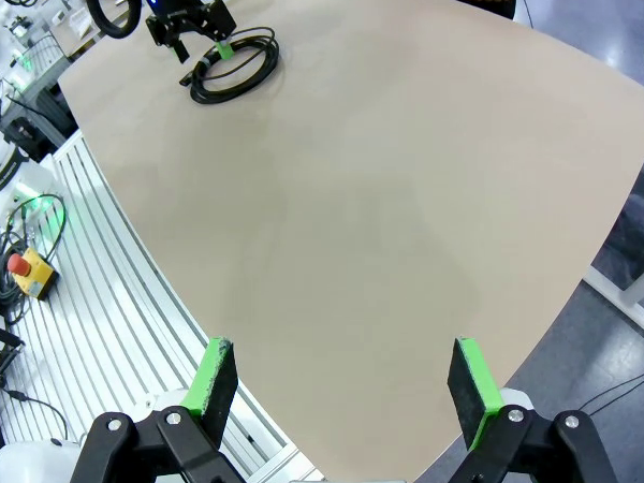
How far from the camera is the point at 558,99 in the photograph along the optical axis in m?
0.385

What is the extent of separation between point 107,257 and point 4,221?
1.346 feet

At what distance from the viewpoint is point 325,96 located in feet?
1.557

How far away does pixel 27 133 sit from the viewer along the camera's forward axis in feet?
6.832

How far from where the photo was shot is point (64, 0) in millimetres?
2023

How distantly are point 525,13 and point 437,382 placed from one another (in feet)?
8.091

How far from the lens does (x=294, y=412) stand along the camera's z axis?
30.2 centimetres

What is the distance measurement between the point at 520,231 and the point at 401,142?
0.159 metres

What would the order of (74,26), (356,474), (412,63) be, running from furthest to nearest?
(74,26) → (412,63) → (356,474)

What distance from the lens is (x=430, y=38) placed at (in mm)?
488

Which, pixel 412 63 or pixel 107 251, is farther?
pixel 107 251

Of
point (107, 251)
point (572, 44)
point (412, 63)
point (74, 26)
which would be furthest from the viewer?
point (572, 44)

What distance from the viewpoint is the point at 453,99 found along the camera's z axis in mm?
420

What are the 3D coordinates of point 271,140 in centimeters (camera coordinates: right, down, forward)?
(-6.2, -12.4, 45.9)

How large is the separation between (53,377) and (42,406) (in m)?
0.064

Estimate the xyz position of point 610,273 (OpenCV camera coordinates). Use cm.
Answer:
(97.0, 10.3, 104.9)

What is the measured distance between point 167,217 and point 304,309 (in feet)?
0.712

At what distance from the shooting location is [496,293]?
1.003 ft

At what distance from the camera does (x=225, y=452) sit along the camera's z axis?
44.0 cm

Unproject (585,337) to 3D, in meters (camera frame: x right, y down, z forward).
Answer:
(0.826, 0.299, 0.993)

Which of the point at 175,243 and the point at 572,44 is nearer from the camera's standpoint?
the point at 175,243

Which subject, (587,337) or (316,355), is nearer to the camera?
(316,355)

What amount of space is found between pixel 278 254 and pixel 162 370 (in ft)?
0.954
